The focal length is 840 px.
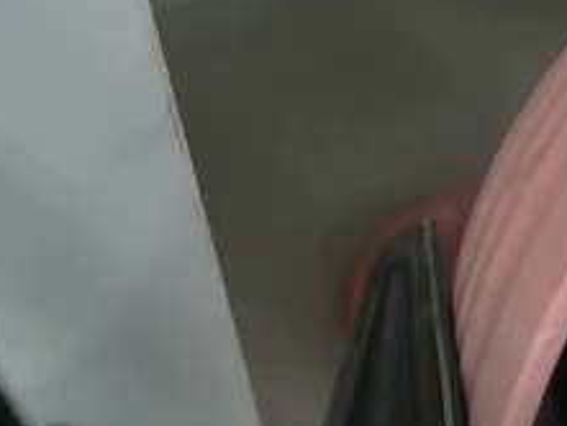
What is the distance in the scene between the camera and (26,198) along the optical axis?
0.410 ft

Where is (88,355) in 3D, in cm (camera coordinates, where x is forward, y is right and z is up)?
(14.6, -3.2, -2.4)

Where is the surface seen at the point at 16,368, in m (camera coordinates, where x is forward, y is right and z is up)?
(0.140, -0.042, -0.025)

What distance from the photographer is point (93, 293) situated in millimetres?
139

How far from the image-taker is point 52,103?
120 millimetres

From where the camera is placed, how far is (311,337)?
0.37 meters

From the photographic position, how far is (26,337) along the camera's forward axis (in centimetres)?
13.8

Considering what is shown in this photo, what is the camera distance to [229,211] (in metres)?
0.43

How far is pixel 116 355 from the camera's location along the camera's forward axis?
14.9 centimetres

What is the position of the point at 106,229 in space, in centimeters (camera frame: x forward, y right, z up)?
(13.4, -2.7, -0.3)

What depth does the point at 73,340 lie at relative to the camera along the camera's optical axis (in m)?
0.14

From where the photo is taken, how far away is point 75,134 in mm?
124
